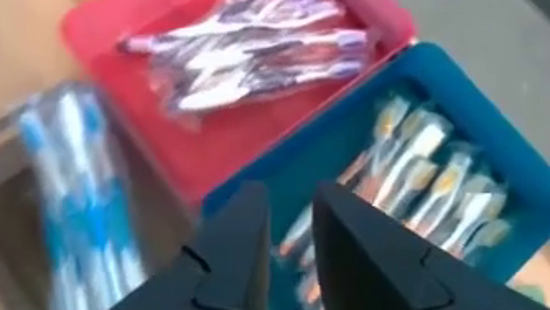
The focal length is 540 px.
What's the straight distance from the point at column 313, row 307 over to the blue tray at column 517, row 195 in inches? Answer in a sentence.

As the crow flies, the point at column 313, row 307 to the blue tray at column 517, row 195 is 8 inches.

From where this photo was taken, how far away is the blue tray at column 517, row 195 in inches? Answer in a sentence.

From where the picture was taken, the blue tray at column 517, row 195 is about 19 inches away.

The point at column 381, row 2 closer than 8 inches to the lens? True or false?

False

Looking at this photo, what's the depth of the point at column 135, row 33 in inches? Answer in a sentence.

From the lens, the point at column 135, row 33 is about 19 inches away.

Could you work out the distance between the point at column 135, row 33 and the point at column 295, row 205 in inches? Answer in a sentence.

distance from the point at column 135, row 33 to the point at column 295, row 205 is roughly 8 inches

